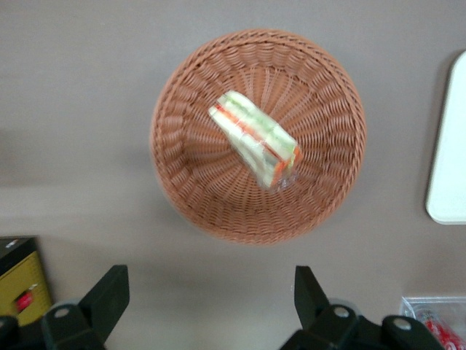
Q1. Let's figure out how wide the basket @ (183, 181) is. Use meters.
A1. 0.286 m

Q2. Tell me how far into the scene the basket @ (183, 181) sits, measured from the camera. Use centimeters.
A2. 42.1 cm

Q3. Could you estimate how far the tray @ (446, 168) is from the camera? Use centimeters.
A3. 44.0 cm

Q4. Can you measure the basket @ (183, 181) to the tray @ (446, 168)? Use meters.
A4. 0.410 m

